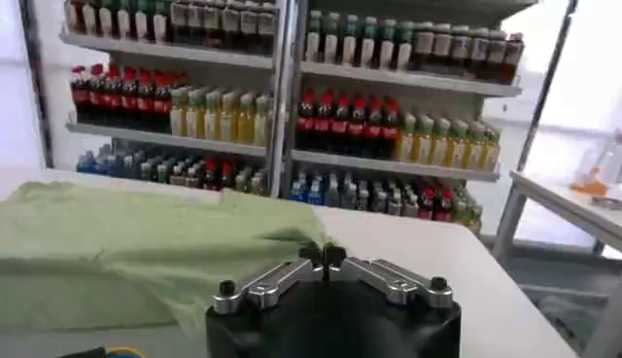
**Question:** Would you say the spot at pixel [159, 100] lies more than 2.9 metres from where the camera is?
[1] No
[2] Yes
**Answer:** [1] No

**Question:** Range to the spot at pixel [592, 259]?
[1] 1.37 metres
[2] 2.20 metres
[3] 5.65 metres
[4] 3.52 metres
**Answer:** [2] 2.20 metres

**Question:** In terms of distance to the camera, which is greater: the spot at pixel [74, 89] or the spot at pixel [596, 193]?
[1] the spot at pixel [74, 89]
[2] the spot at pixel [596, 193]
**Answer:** [1] the spot at pixel [74, 89]

